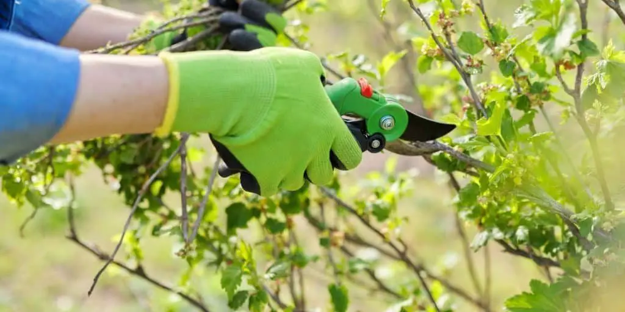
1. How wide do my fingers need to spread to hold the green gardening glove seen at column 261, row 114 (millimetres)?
Roughly 119 mm.
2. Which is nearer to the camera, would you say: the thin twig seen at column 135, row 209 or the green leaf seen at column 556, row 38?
The green leaf sits closer.
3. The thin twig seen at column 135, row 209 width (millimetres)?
Something like 4 mm.
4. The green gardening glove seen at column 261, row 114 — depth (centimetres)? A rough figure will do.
Around 81 cm.
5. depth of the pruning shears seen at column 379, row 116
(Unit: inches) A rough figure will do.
Looks like 34 in.
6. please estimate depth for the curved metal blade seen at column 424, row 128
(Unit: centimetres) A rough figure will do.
The depth is 89 cm.
